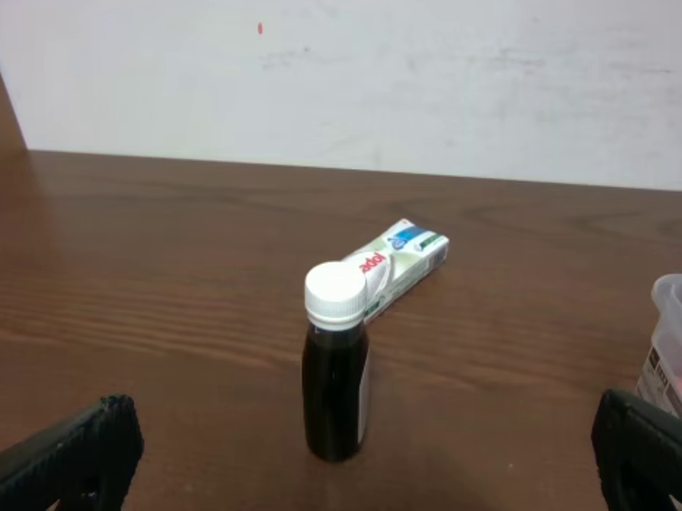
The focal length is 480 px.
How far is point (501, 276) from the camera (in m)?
0.428
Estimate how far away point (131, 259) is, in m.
0.440
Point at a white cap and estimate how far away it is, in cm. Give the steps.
Position in the image: (338, 295)
Opposite edges: (335, 262), (335, 329)
Span in pixels = 329 - 262 = 67 px
Actual span ~ 3.2 cm
Distance = focal length * actual span / span in pixels = 480 * 3.2 / 67 = 22.9 cm
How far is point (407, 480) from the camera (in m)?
0.261
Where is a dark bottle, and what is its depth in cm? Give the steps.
Position in the image: (338, 339)
Opposite edges: (302, 360), (367, 362)
Span in pixels = sqrt((367 - 302)**2 + (362 - 360)**2) = 65 px
Actual span ~ 3.3 cm
Distance = focal length * actual span / span in pixels = 480 * 3.3 / 65 = 24.4 cm
